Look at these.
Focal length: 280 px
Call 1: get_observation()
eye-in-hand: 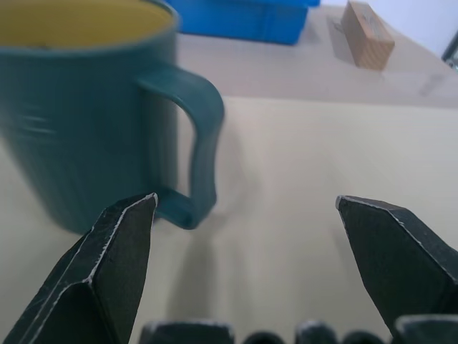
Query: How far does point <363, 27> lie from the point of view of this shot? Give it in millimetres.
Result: 366mm
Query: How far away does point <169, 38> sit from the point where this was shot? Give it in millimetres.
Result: 104mm
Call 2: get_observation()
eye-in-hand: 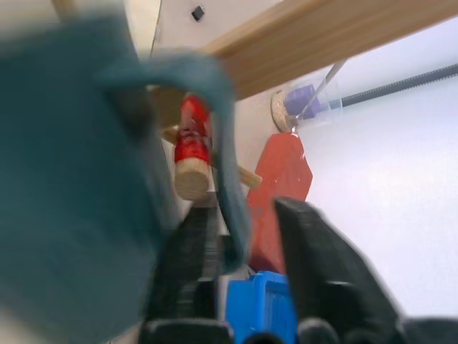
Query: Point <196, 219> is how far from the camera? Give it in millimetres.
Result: 83mm
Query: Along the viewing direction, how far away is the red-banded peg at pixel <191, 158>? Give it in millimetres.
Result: 90mm
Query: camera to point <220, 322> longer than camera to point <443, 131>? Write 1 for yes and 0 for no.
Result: 0
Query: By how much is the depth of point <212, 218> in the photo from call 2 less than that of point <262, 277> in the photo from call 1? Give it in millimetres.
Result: 48mm
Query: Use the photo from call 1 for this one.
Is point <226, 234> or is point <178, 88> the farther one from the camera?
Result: Point <226, 234>
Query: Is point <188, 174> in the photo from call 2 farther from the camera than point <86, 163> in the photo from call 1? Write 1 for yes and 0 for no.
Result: 0
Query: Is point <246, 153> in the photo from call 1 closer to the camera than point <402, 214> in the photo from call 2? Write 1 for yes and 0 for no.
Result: 1
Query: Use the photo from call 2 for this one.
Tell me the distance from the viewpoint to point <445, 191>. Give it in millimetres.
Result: 603mm
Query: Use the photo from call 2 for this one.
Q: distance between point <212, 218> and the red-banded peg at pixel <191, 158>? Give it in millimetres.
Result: 20mm
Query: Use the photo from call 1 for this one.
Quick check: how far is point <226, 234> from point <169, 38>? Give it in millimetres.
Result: 95mm
